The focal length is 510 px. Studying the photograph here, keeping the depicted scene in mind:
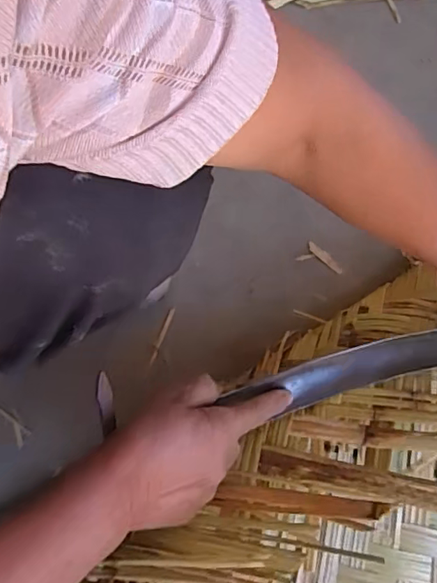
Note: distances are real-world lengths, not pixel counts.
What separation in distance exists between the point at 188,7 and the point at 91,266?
3.83 inches

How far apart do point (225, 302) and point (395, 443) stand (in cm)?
21.9

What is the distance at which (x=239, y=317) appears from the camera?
552 mm

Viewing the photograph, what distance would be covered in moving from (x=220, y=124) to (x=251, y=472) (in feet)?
1.09

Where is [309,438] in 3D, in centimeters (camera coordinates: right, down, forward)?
(8.1, 11.7, 45.3)

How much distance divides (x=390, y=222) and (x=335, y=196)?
0.04 meters

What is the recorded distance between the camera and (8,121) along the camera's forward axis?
14.4cm

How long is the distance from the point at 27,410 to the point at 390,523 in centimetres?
35.1

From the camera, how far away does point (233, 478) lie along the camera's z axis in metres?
0.44

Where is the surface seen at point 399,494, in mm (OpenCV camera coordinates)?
(136, 143, 392)

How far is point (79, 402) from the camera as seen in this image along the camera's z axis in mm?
549

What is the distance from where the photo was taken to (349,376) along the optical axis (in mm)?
456

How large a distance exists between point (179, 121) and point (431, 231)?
0.712 ft

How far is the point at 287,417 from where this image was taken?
1.523ft

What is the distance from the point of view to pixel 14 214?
176mm

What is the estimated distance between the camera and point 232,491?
435 millimetres

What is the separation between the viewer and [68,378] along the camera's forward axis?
55.4 centimetres

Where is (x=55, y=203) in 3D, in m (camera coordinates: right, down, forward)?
(-0.053, -0.032, 0.178)
